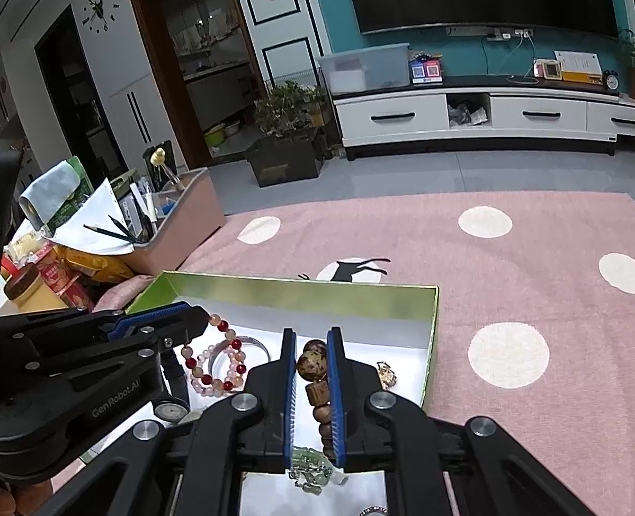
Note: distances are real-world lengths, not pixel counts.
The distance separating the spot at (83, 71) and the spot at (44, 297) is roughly 407 cm.
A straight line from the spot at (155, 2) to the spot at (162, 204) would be 266 cm long.
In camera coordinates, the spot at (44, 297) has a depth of 31 cm.
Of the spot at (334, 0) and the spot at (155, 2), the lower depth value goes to the spot at (334, 0).
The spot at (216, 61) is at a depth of 349 cm.
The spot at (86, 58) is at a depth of 204 cm.
